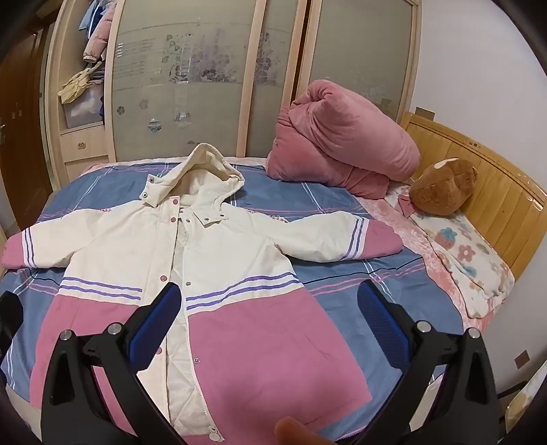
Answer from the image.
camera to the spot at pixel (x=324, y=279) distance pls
about 45.6 cm
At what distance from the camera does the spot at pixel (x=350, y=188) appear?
about 86.6 cm
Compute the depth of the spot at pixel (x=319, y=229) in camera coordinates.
about 50.7 cm
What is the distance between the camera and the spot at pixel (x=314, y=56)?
about 85.2 cm
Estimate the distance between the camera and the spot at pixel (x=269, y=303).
about 35.9 cm
